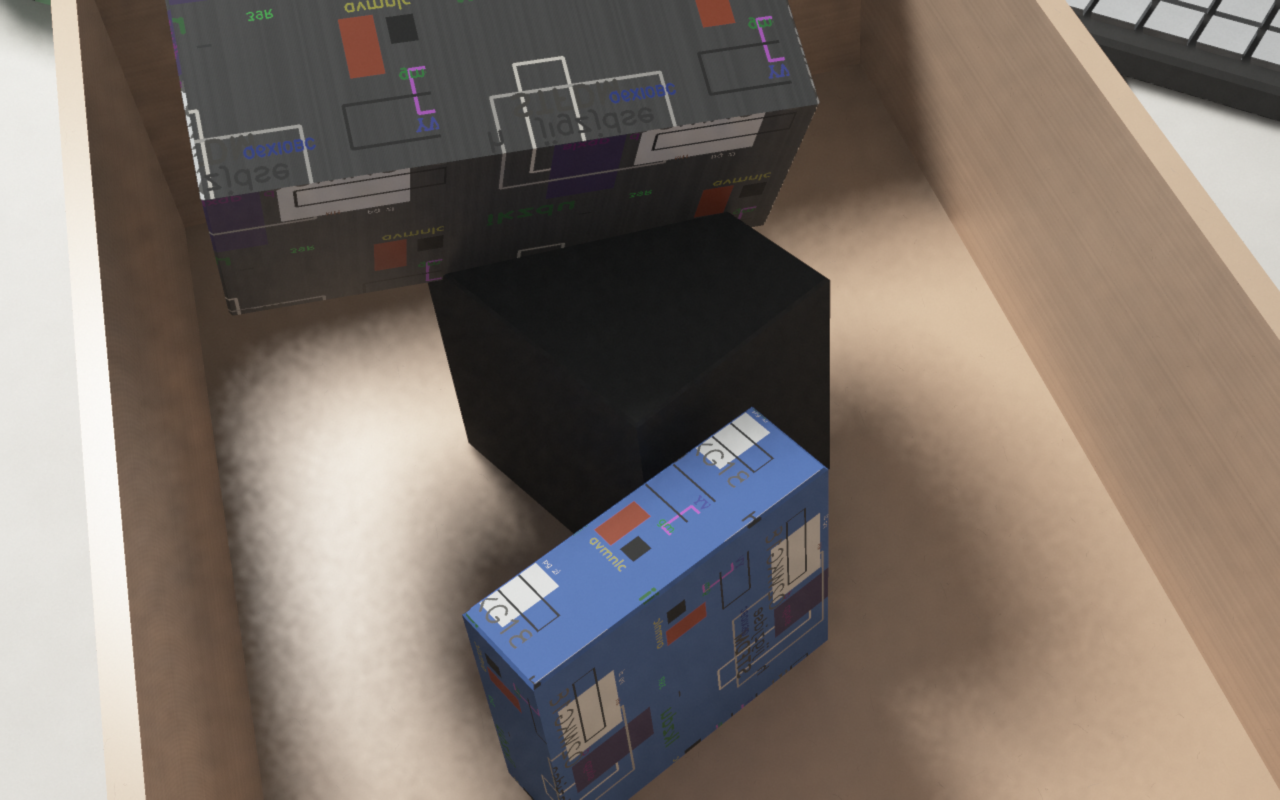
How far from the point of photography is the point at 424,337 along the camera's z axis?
54.6cm

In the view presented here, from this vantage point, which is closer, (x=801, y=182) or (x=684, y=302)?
(x=684, y=302)

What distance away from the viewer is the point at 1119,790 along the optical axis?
426 mm

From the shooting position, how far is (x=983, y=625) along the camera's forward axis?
460mm

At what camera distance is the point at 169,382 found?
1.537 feet

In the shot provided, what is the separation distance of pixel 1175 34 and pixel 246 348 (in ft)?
1.094

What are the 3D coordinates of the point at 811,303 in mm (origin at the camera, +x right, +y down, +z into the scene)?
(44, -25, 437)

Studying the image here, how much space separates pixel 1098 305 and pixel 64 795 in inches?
12.00

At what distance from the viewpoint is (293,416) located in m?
0.529

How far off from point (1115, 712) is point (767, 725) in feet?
0.294

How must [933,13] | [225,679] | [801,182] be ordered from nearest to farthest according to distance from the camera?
[225,679] → [933,13] → [801,182]

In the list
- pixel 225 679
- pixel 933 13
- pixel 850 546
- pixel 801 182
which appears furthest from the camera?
pixel 801 182

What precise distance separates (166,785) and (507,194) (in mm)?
160

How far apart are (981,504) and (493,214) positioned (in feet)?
0.545

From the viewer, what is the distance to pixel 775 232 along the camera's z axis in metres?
0.563

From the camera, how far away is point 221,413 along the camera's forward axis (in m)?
0.532

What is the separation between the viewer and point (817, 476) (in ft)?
1.318

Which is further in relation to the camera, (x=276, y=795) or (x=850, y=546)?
(x=850, y=546)

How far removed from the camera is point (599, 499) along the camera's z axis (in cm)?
45.8

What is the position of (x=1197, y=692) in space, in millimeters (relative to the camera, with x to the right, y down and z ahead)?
(144, 76, 441)

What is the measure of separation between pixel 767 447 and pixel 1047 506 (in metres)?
0.115

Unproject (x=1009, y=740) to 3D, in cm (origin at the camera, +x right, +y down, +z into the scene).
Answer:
(9.5, 8.7, 43.7)
